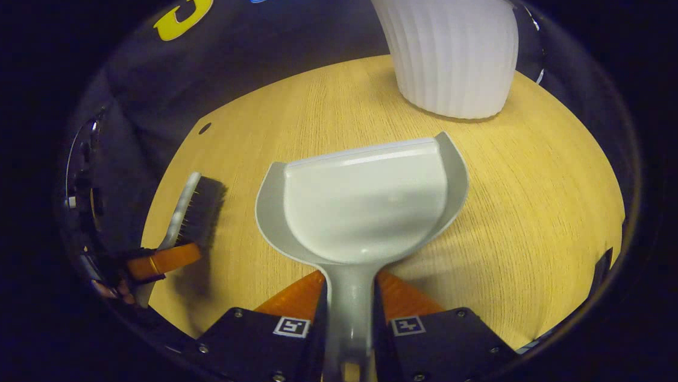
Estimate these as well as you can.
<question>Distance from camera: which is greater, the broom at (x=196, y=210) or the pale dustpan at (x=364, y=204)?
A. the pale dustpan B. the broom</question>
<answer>B. the broom</answer>
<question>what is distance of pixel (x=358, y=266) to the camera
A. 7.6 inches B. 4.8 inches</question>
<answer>B. 4.8 inches</answer>
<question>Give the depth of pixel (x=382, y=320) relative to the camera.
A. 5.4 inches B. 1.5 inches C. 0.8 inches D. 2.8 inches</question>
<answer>D. 2.8 inches</answer>
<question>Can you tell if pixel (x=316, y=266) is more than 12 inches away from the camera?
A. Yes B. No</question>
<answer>B. No</answer>
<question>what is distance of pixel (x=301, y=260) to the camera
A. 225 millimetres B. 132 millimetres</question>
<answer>B. 132 millimetres</answer>
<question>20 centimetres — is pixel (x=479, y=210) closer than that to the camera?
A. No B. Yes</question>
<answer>B. Yes</answer>
